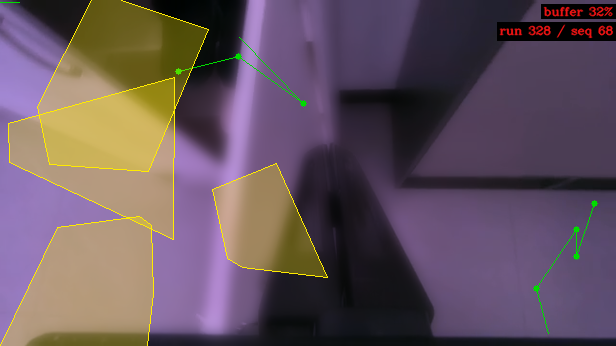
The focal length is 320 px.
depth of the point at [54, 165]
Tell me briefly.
Close to 42.3 inches.
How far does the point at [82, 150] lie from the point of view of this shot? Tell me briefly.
Approximately 42.3 inches.
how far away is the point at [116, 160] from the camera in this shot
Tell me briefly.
41.0 inches.
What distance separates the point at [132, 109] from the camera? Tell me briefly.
Approximately 20.0 inches.
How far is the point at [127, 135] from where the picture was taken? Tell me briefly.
I'd say 25.3 inches.
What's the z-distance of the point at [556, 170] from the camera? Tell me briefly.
It's 29.5 inches away.
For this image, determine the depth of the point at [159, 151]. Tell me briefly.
Maybe 29.5 inches.
